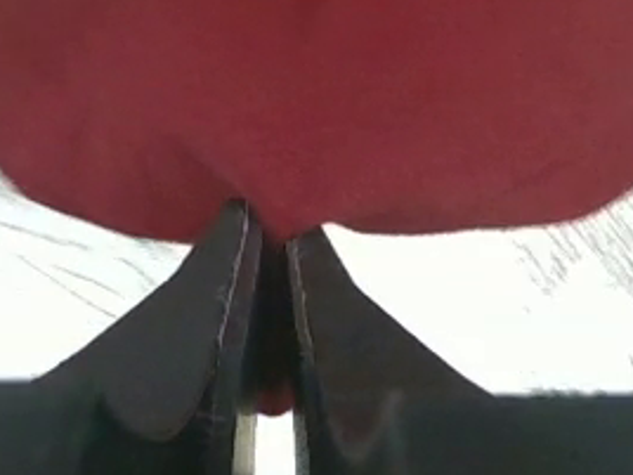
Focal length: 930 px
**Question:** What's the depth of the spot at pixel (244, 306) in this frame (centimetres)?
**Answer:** Roughly 10.7 centimetres from the viewpoint.

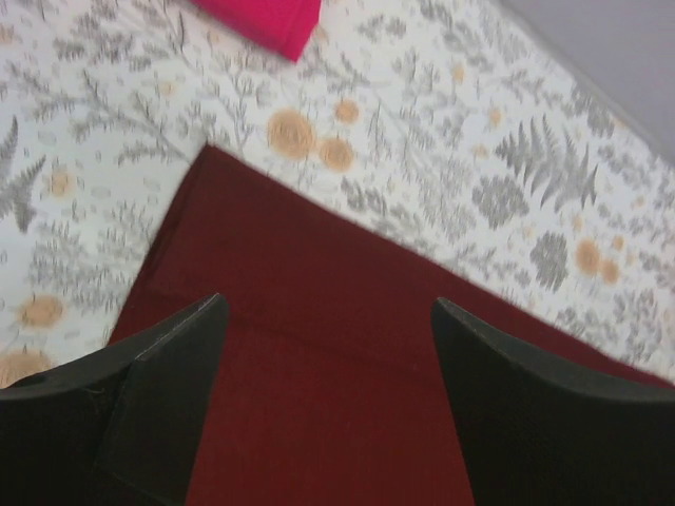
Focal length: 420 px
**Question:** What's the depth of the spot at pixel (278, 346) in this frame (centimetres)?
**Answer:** Roughly 31.2 centimetres from the viewpoint.

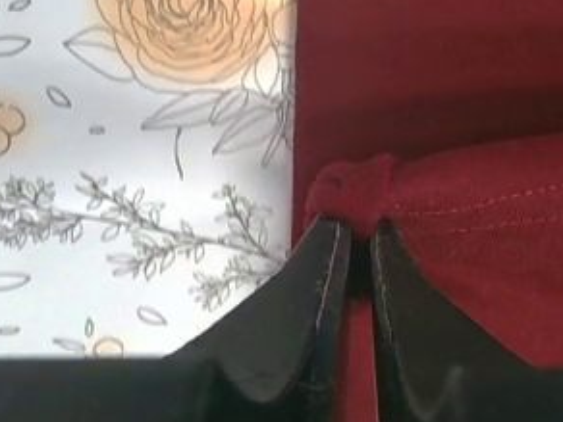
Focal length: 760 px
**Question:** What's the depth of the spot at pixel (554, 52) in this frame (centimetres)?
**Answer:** Roughly 17.7 centimetres from the viewpoint.

